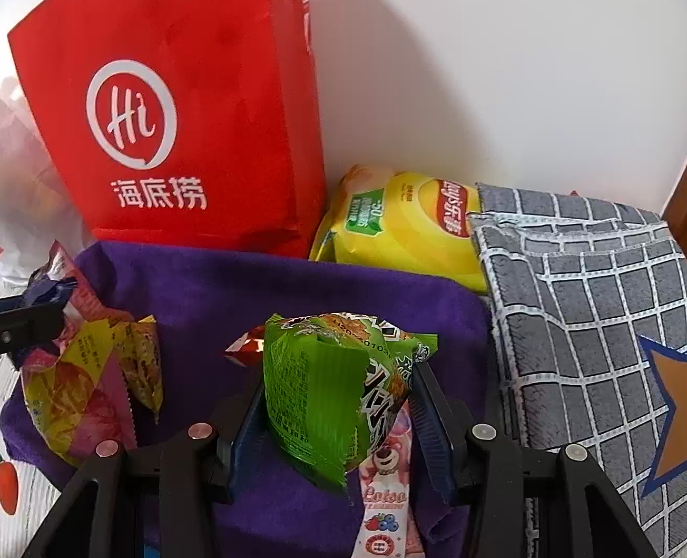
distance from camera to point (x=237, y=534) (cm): 13.9
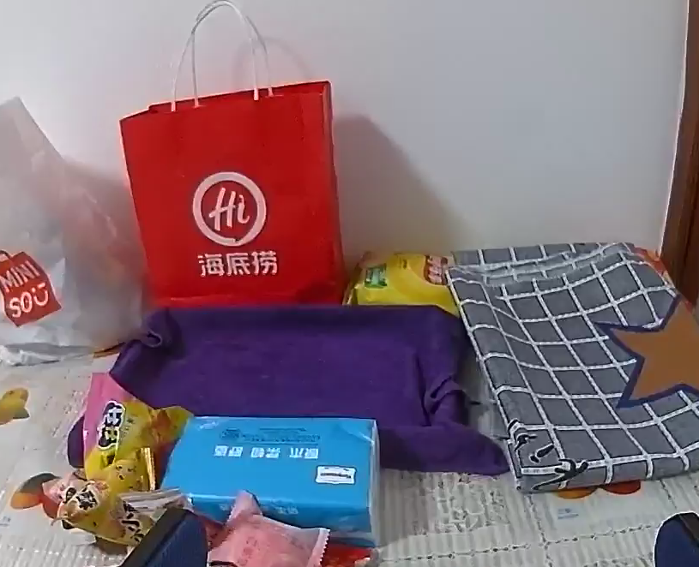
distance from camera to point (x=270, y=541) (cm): 29.8
